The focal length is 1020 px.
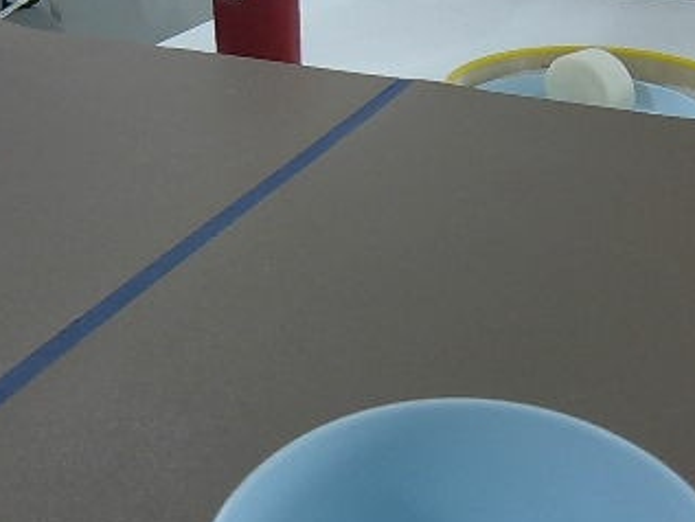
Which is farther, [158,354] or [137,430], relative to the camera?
[158,354]

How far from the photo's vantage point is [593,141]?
50.3 cm

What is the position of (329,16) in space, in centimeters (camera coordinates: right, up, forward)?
(-1.9, 27.0, 111.4)

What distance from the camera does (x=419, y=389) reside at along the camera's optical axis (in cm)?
32.6

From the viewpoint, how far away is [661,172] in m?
0.469

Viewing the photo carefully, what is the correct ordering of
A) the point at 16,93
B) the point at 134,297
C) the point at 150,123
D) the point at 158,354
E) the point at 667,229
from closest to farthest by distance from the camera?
the point at 158,354, the point at 134,297, the point at 667,229, the point at 150,123, the point at 16,93

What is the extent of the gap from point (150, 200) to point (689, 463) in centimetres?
26.4

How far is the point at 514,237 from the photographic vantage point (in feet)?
1.364

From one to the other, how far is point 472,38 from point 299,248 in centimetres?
67.4

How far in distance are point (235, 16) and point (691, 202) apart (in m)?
0.407

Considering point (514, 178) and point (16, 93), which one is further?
point (16, 93)

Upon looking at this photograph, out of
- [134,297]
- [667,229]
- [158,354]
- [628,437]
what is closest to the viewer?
[628,437]

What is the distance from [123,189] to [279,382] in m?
0.172

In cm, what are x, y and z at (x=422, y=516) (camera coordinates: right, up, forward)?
(1.3, -4.5, 18.2)

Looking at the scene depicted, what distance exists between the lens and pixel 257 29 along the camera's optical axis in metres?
0.740

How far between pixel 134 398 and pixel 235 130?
23.0 centimetres

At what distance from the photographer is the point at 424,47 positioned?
1.011 metres

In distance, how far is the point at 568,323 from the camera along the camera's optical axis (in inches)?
14.09

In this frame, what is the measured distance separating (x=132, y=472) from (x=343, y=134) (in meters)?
0.263

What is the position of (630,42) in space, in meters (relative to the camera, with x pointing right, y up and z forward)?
(0.286, 0.220, 1.008)

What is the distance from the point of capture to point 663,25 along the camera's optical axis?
3.473ft

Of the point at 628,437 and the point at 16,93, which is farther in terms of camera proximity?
the point at 16,93

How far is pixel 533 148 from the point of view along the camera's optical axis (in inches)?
19.66
